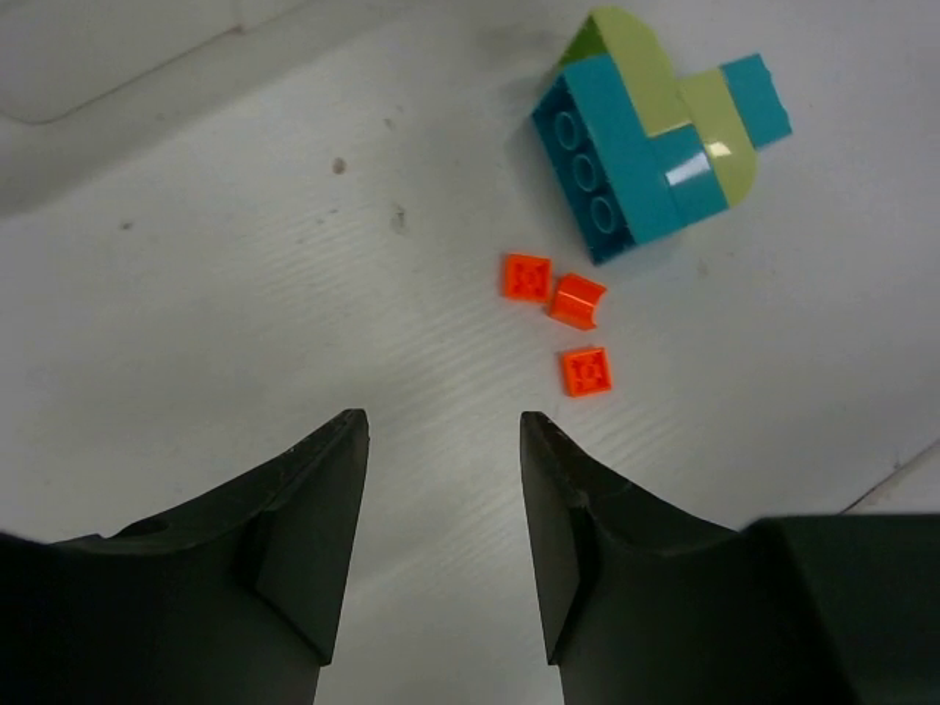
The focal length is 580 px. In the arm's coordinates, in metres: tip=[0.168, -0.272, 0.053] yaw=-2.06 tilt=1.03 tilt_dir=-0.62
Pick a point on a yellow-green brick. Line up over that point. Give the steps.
Yellow-green brick: at (716, 118)
Going straight down, the gripper lands at: (424, 426)
Gap right in the image ≈ 0.096 m
Gap up in the image ≈ 0.104 m
Image right, in the arm's axes = (cos(yaw), sin(yaw)) = (cos(-2.06), sin(-2.06)) = (-0.470, -0.883)
Image up, in the arm's axes = (-sin(yaw), cos(yaw)) = (0.883, -0.470)
Move = gap right × image right + gap up × image up = 0.096 × (-0.470, -0.883) + 0.104 × (0.883, -0.470) = (0.047, -0.134) m
New position = tip + move = (0.168, -0.272) + (0.047, -0.134) = (0.215, -0.406) m
Length of the move = √(0.047² + (-0.134)²) = 0.142 m
Lined up before moving (within 0.02 m)? 0.142 ≥ 0.02, so no
